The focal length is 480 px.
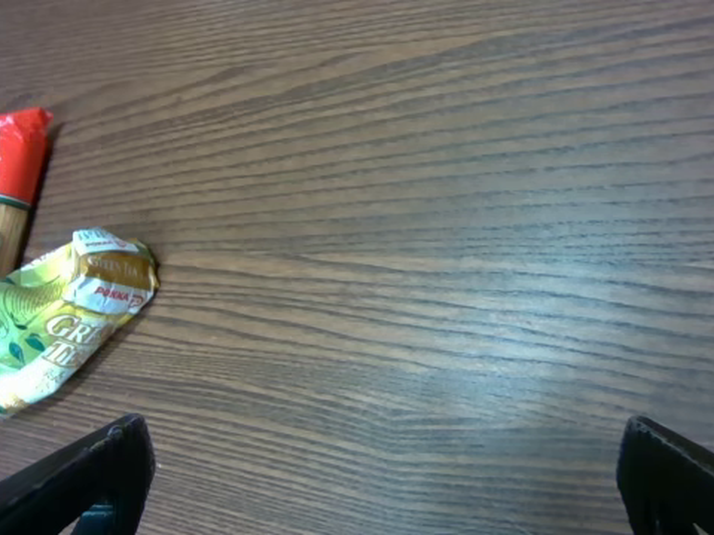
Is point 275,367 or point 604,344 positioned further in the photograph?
point 275,367

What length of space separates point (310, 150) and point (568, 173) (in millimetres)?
138

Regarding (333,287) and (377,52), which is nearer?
(333,287)

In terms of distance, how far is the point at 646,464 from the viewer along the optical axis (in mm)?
82

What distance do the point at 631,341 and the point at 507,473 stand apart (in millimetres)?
77

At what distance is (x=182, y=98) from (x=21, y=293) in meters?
0.15

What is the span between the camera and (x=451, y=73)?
0.830 feet

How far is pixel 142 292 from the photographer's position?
0.28 metres

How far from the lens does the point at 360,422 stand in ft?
0.75

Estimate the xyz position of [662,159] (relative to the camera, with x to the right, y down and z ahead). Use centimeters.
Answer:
(13.7, -4.8, 20.7)

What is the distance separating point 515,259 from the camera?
8.69 inches

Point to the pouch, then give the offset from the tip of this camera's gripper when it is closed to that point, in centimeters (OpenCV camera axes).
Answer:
[31,327], offset (-17.6, -0.3, 16.8)

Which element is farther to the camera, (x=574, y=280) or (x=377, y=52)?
(x=377, y=52)

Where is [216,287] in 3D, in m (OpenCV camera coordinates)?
(-0.078, 0.011, 0.275)

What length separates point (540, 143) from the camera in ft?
0.75

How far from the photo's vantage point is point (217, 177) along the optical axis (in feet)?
0.96

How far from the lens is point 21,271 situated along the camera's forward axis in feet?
0.91

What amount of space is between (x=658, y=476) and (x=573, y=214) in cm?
15.7
